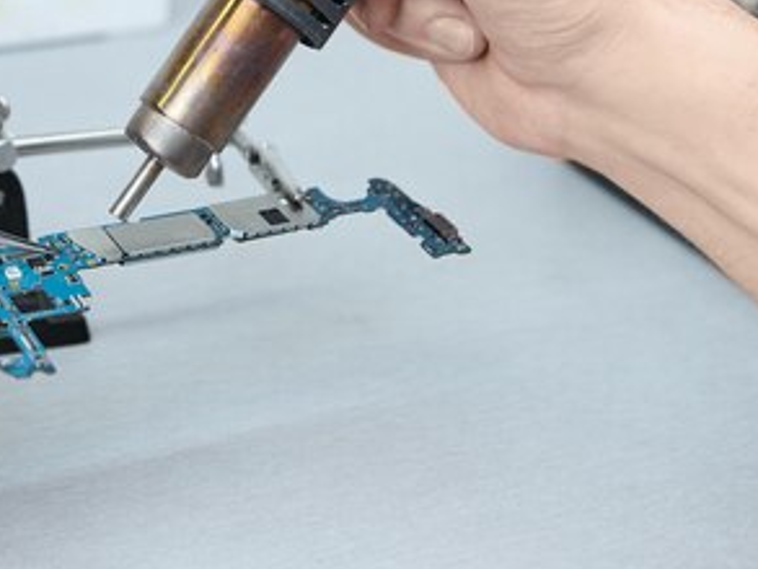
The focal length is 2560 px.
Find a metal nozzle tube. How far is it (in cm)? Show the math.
Location: (205, 89)
Edge pixels: (117, 215), (262, 9)
Size in the image = sqrt((262 - 117)^2 + (215 - 9)^2) = 252 px
Physical size ≈ 6.6 cm
Depth = focal length * physical size / size in the image = 2560 * 6.6 / 252 = 67.0 cm
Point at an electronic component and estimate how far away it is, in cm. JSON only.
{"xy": [192, 231], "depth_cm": 72.4}
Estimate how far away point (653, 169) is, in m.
0.739
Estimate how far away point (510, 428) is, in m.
0.743
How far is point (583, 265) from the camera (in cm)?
83.1
